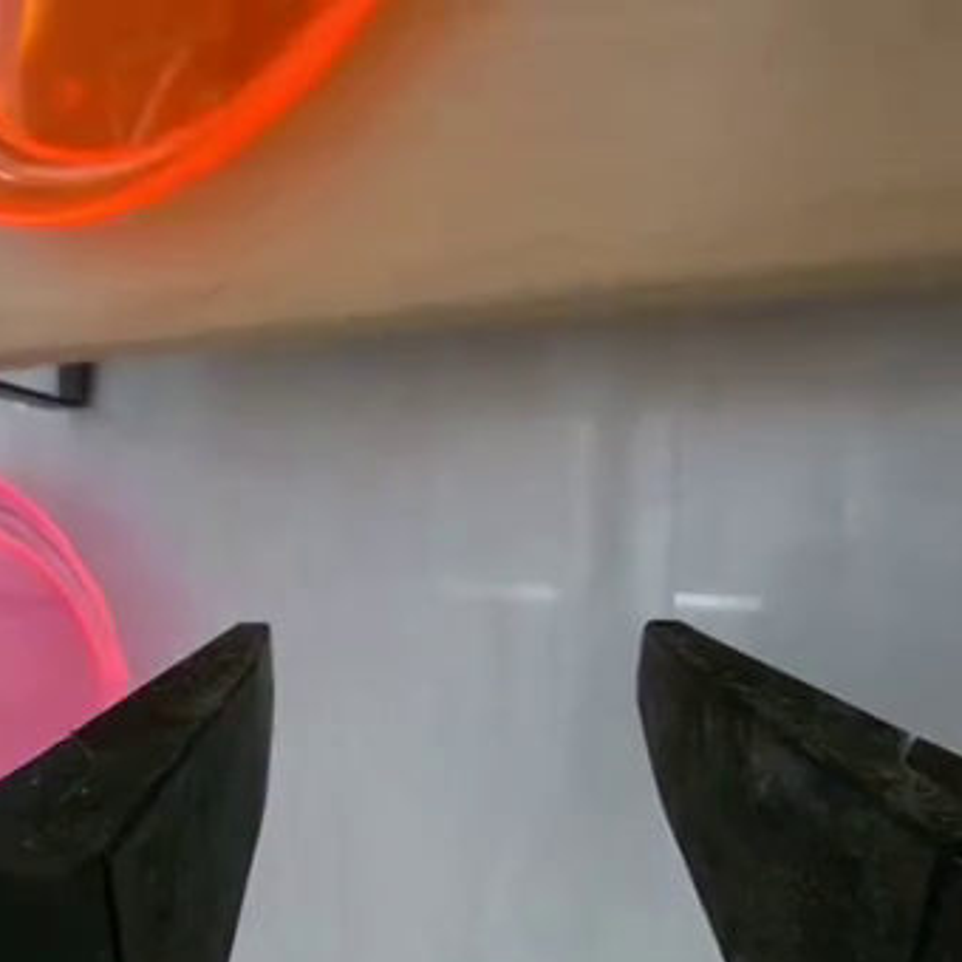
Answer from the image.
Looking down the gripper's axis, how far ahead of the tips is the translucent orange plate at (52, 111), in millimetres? approx. 109 millimetres
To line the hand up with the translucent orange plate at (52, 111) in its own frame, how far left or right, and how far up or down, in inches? 3.1 inches left, 2.8 inches up
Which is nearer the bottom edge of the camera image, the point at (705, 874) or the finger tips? the point at (705, 874)
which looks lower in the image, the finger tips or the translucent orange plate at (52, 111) the finger tips
